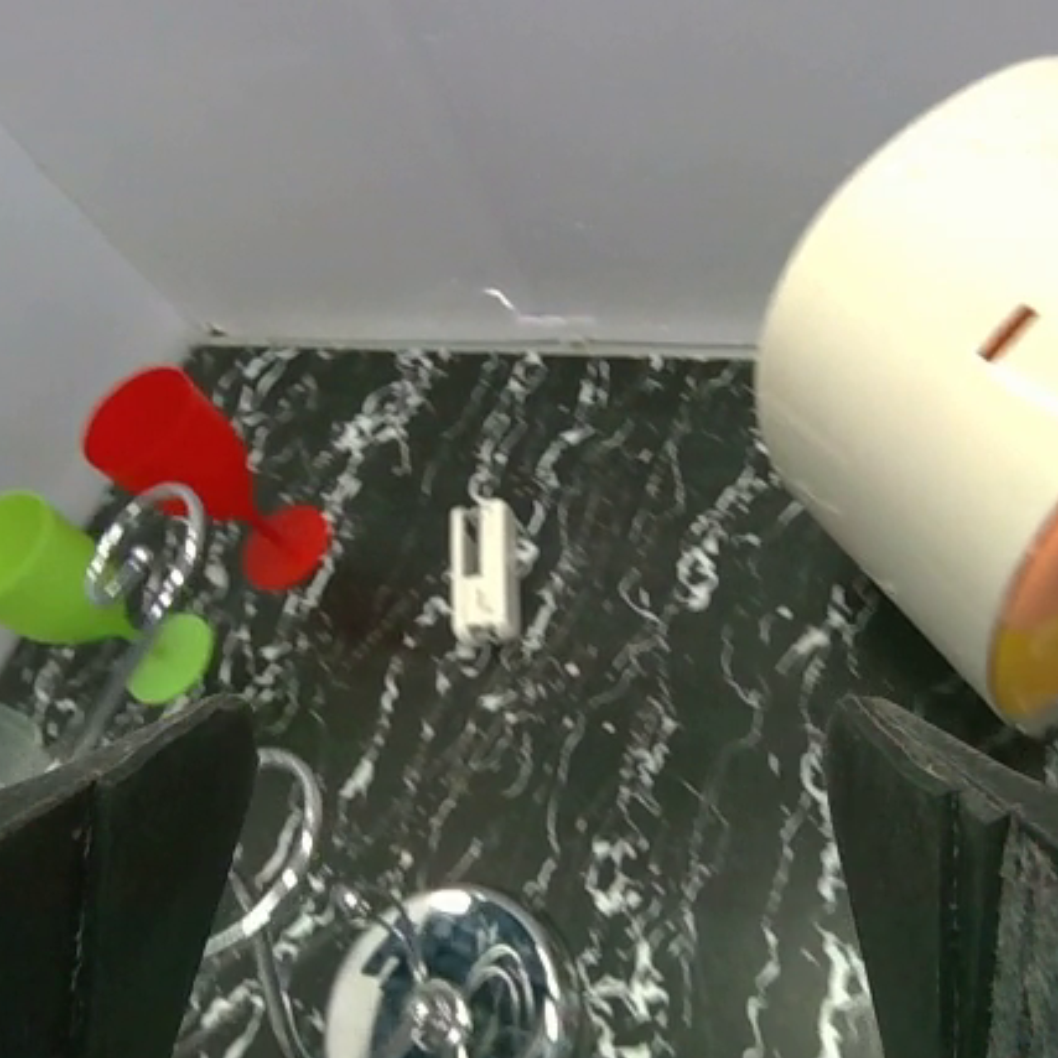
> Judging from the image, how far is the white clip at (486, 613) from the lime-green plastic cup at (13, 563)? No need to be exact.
Around 32 cm.
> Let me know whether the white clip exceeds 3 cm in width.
yes
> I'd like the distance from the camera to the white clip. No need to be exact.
Around 62 cm.
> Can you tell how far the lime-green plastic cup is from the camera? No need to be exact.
Maybe 64 cm.
